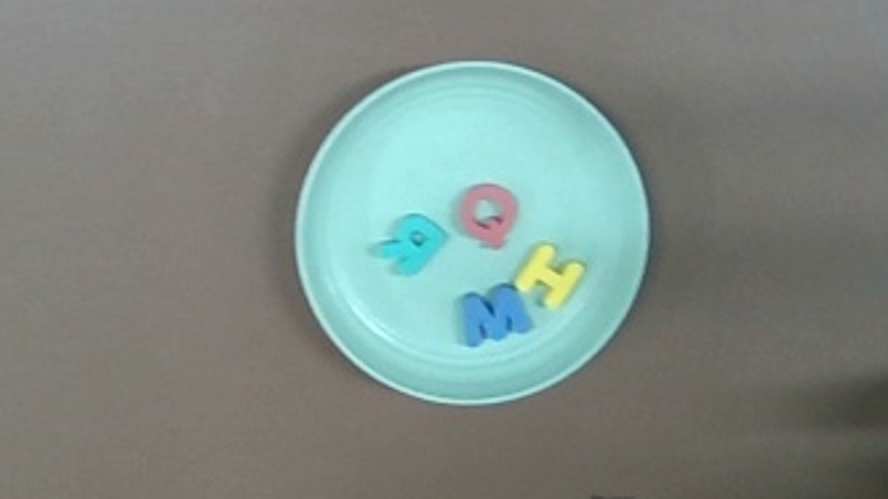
The mint green plate — how wide is it in reality (m)? Digits only. -> 0.198
From this vantage point, how far off is the mint green plate (m)? Digits only. -> 0.596
